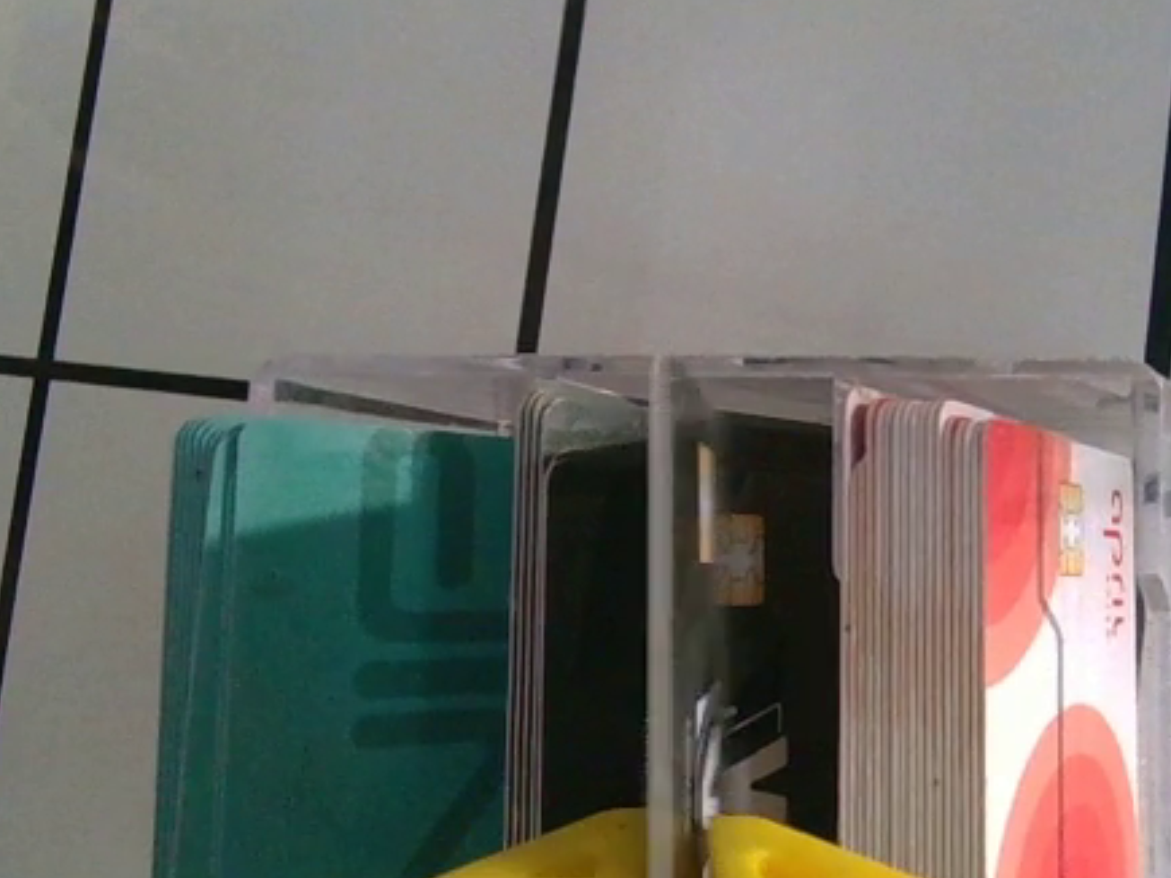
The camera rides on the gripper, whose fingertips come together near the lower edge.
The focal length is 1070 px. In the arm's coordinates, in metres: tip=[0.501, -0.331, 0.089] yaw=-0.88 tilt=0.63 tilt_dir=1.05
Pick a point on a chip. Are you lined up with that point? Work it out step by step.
Chip: pixel (741, 561)
Spot straight below the gripper: (797, 757)
Error right in the picture ≈ 0.002 m
Error up in the picture ≈ 0.028 m
Picture right, in the arm's axes = (cos(yaw), sin(yaw)) = (cos(-0.88), sin(-0.88)) = (0.637, -0.771)
Picture up, in the arm's axes = (-sin(yaw), cos(yaw)) = (0.771, 0.637)
Move = error right * picture right + error up * picture up = 0.002 * (0.637, -0.771) + 0.028 * (0.771, 0.637) = (0.023, 0.016) m
Target = tip + move = (0.501, -0.331) + (0.023, 0.016) = (0.524, -0.315) m
Distance to move = sqrt(0.023^2 + 0.016^2) = 0.028 m
Lined up (within 0.02 m)? 0.028 >= 0.02, so no
